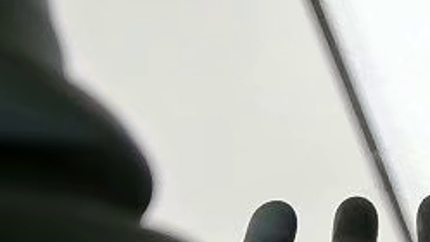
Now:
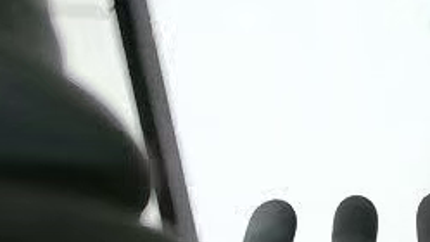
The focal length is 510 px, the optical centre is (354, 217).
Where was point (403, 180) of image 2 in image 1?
out of view
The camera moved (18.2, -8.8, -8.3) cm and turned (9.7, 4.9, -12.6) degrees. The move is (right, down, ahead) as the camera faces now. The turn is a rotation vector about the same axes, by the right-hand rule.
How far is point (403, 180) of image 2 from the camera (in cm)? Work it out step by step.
Match in image 1: out of view, so can't triangulate
Depth ≈ 63.5 cm
